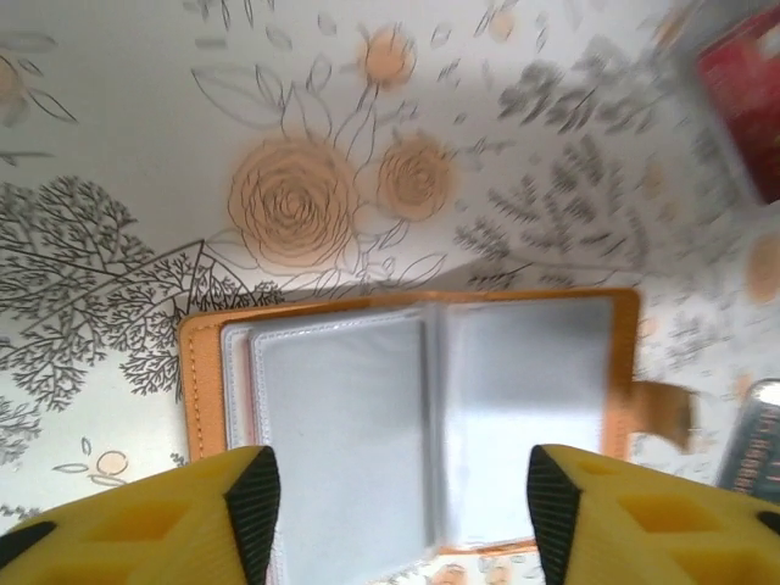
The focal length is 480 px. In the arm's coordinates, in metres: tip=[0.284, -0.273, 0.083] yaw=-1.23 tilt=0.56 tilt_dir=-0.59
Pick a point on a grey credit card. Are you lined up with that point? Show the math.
Grey credit card: pixel (751, 462)
Going straight down, the gripper lands at: (317, 386)
Error right in the picture ~ 0.266 m
Error up in the picture ~ -0.093 m
Picture right, in the arm's axes = (cos(yaw), sin(yaw)) = (cos(-1.23), sin(-1.23)) = (0.334, -0.942)
Picture up, in the arm's axes = (-sin(yaw), cos(yaw)) = (0.942, 0.334)
Move = error right * picture right + error up * picture up = 0.266 * (0.334, -0.942) + (-0.093) * (0.942, 0.334) = (0.001, -0.282) m
Target = tip + move = (0.284, -0.273) + (0.001, -0.282) = (0.285, -0.555) m
Length of the move = sqrt(0.001**2 + (-0.282)**2) = 0.282 m
Lined up (within 0.02 m)? 0.282 >= 0.02, so no
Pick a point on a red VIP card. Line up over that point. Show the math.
Red VIP card: pixel (737, 70)
Going straight down, the gripper lands at: (317, 386)
Error right in the picture ~ 0.182 m
Error up in the picture ~ 0.112 m
Picture right, in the arm's axes = (cos(yaw), sin(yaw)) = (cos(-1.23), sin(-1.23)) = (0.334, -0.942)
Picture up, in the arm's axes = (-sin(yaw), cos(yaw)) = (0.942, 0.334)
Move = error right * picture right + error up * picture up = 0.182 * (0.334, -0.942) + 0.112 * (0.942, 0.334) = (0.166, -0.134) m
Target = tip + move = (0.284, -0.273) + (0.166, -0.134) = (0.450, -0.407) m
Length of the move = sqrt(0.166**2 + (-0.134)**2) = 0.213 m
Lined up to begin with (within 0.02 m)? 0.213 >= 0.02, so no
